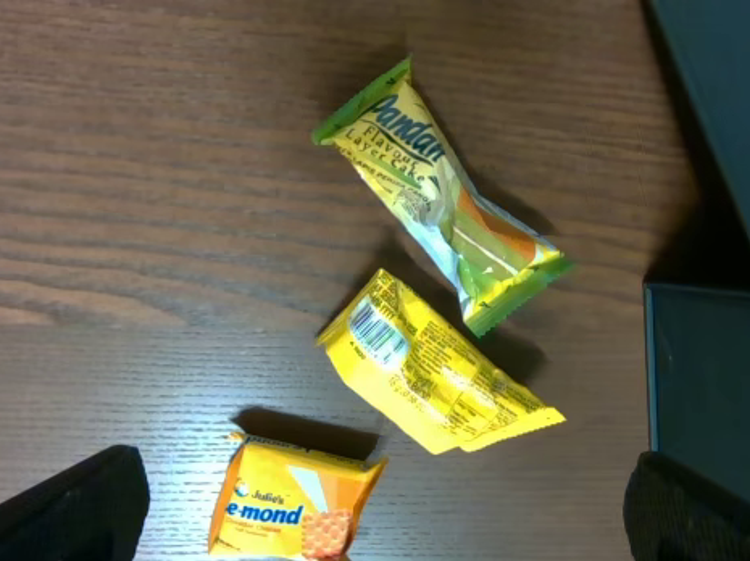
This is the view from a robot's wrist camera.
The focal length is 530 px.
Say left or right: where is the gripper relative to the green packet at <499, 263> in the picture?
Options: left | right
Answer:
left
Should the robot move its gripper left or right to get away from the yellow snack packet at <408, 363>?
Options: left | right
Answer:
left
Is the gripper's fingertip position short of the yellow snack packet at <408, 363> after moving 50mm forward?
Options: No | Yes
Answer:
Yes
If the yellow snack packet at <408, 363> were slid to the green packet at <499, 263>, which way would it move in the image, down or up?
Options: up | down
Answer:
up
